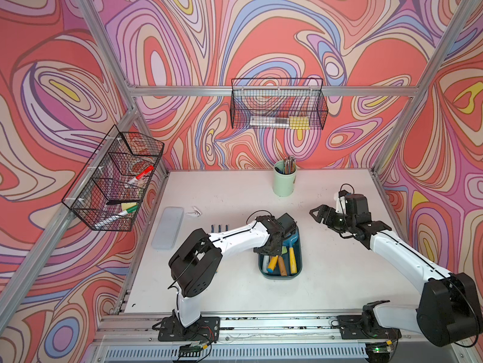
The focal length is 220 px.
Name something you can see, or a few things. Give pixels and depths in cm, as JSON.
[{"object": "mint green pen cup", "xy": [284, 171], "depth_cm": 106.3}, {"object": "green circuit board", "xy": [193, 349], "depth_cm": 71.5}, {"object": "black wire back basket", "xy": [276, 103], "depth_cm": 99.0}, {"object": "pens in cup", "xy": [289, 165], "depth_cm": 102.5}, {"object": "yellow item in basket", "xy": [301, 122], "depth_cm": 93.6}, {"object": "clear box in basket", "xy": [278, 121], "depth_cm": 83.5}]
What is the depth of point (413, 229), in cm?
98.4
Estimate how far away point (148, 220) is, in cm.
107.9
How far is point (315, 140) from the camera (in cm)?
113.9
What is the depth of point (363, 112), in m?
1.018
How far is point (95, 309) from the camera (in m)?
0.749
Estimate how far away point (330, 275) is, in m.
0.864
